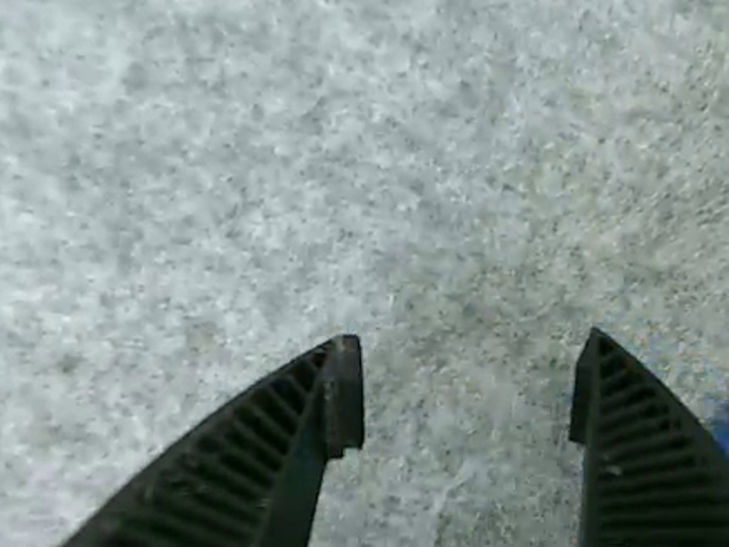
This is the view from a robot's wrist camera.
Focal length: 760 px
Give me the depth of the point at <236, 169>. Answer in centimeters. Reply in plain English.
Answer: The point at <236, 169> sits 15.6 centimetres from the camera.
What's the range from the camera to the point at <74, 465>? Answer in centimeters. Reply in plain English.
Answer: The point at <74, 465> is at a depth of 17.1 centimetres.
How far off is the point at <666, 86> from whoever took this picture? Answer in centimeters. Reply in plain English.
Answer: The distance from the camera to the point at <666, 86> is 15.8 centimetres.
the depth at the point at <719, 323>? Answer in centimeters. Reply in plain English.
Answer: The distance between the camera and the point at <719, 323> comes out to 17.5 centimetres.
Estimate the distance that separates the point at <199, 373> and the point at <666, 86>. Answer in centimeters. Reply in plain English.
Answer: Straight-line distance, the point at <199, 373> to the point at <666, 86>: 11.7 centimetres.
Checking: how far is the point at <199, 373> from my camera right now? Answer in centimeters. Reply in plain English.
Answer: Relative to the camera, the point at <199, 373> sits at a depth of 16.8 centimetres.
